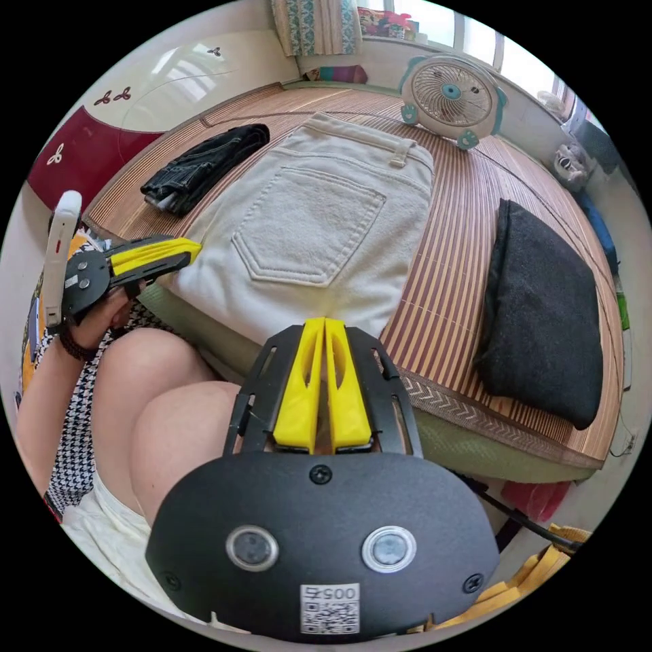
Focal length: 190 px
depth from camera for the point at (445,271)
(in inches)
7.7 inches.
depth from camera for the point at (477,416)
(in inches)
6.4 inches.
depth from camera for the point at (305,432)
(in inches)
2.4 inches.
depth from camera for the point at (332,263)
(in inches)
6.7 inches.
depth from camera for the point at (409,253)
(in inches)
7.0 inches.
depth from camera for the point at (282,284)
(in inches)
6.9 inches.
